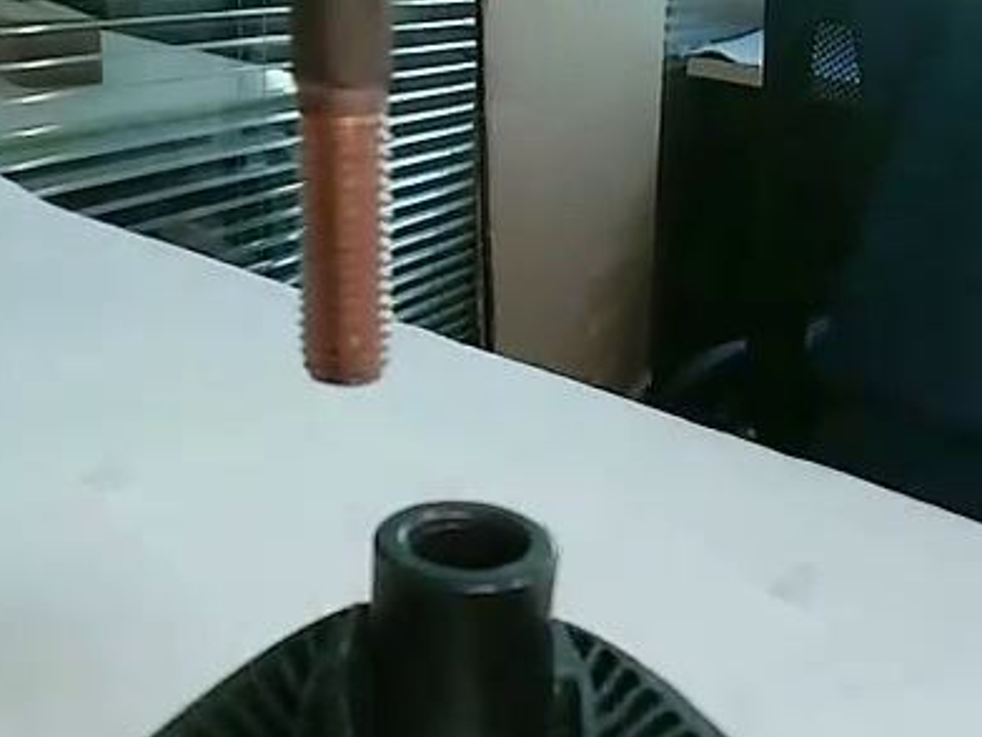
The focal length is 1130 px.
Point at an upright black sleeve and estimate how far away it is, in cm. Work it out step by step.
Location: (459, 690)
Edges: (369, 682), (552, 692)
Apparent size = √((552 - 369)² + (692 - 682)²) = 183 px
Real size ≈ 2.0 cm
Distance = focal length × real size / apparent size = 1130 × 2.0 / 183 = 12.3 cm
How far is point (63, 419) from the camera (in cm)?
46.6
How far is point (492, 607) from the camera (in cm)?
11.4
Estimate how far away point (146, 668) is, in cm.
33.4
